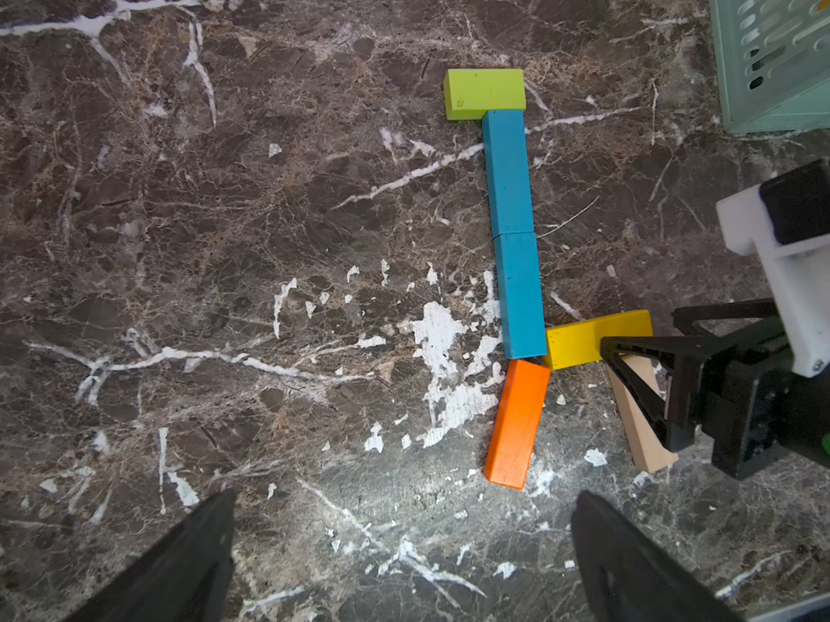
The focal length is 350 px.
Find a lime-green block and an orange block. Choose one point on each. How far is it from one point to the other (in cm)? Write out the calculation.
Lime-green block: at (485, 93), depth ≈ 27.0 cm
Orange block: at (517, 423), depth ≈ 27.0 cm
Offset in the image plane ≈ 23.8 cm
Depth offset = 27.0 − 27.0 = 0.0 cm
Distance = √(offset in the image plane² + depth offset²) = √(23.8² + 0.0²) = 23.8 cm
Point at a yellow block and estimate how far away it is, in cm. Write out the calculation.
Pixel: (582, 339)
Opposite edges: (592, 318), (601, 360)
Apparent size = √((601 − 592)² + (360 − 318)²) = 43 px
True size ≈ 3.2 cm
Depth = focal length × true size ÷ apparent size = 350 × 3.2 ÷ 43 = 26.0 cm
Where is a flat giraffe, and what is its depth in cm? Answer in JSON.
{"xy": [517, 274], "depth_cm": 27.1}
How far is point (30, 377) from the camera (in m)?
0.23
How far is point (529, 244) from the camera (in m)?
0.27
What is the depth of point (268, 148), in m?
0.26
